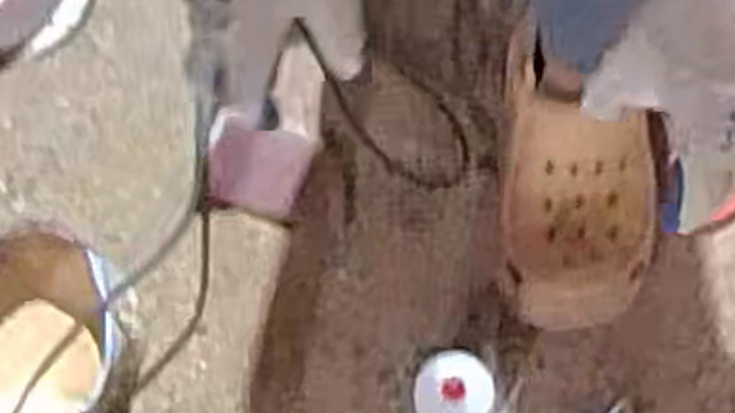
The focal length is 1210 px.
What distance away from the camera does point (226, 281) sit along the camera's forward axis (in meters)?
0.933

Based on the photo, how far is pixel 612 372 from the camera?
890mm

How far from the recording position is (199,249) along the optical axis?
0.939m

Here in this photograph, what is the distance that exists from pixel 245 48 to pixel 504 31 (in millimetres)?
450

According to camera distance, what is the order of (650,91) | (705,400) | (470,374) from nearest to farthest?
(650,91)
(470,374)
(705,400)

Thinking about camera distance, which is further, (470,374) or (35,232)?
(35,232)

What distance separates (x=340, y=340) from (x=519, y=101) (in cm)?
22.2

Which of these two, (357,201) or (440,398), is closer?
(440,398)

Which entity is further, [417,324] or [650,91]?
[417,324]

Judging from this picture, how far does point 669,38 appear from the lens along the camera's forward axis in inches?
20.27

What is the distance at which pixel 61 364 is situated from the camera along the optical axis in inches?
34.89

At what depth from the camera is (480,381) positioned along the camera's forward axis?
2.640ft

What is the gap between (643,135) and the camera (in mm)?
878

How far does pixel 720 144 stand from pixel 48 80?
62.7 cm

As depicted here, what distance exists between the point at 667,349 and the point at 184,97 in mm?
436

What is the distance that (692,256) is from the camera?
2.989 feet

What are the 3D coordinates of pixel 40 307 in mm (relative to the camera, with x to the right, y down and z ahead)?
(-248, 77, 915)

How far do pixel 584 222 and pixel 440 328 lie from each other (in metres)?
0.133

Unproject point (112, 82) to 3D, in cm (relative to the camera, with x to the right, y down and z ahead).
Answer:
(-21.0, -10.2, 100.1)

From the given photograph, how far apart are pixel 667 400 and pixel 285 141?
1.151ft

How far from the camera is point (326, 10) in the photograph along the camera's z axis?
0.567 metres

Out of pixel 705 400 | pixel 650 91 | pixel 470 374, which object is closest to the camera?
pixel 650 91

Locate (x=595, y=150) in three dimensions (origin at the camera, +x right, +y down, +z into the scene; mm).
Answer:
(162, -40, 869)
